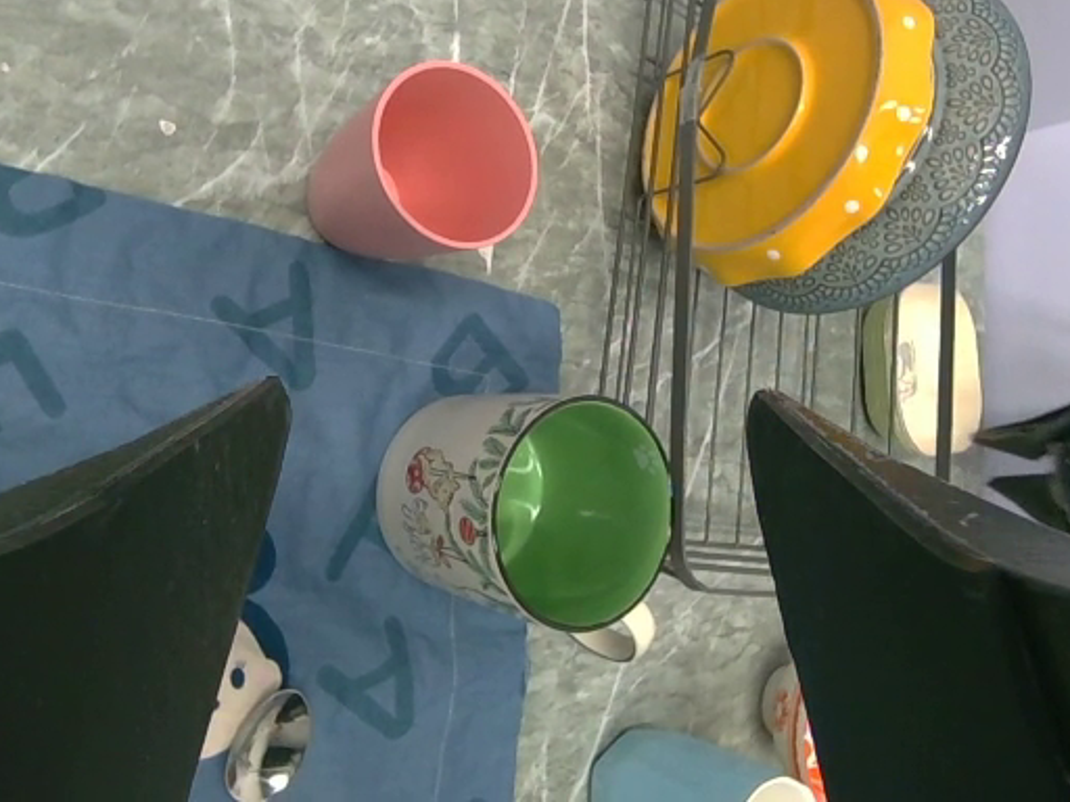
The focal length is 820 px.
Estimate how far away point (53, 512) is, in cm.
8.6
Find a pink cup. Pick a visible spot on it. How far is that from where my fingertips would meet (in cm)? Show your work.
Where the fingertips would meet: at (514, 403), depth ≈ 14.9 cm
Pink cup: at (427, 174), depth ≈ 40.5 cm
Ahead = object depth - fingertip depth = 40.5 - 14.9 = 25.6 cm
Right of the fingertips ≈ -5.3 cm
Down from the fingertips ≈ -8.3 cm
Distance = sqrt(ahead^2 + right^2 + down^2) = sqrt(25.6^2 + (-5.3)^2 + (-8.3)^2) = 27.4 cm
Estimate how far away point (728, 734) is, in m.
0.552
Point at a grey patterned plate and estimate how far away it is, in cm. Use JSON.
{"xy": [964, 166], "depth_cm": 40.3}
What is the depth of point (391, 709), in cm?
40.2
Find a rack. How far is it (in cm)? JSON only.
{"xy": [686, 354], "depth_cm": 42.0}
